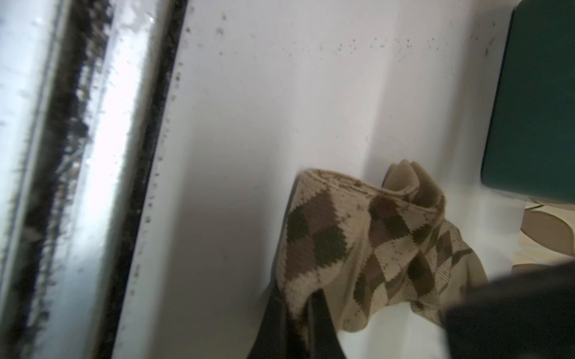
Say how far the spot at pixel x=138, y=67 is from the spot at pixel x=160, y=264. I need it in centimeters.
It's about 6.0 cm.
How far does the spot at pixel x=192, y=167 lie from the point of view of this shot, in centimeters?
Roughly 7.2 cm.
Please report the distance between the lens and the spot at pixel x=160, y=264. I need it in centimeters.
Approximately 7.0 cm.
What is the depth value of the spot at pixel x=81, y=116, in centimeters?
Its depth is about 5.4 cm.
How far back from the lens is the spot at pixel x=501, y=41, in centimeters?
Its depth is about 23.6 cm.
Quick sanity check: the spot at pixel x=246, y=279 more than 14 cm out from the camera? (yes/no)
no
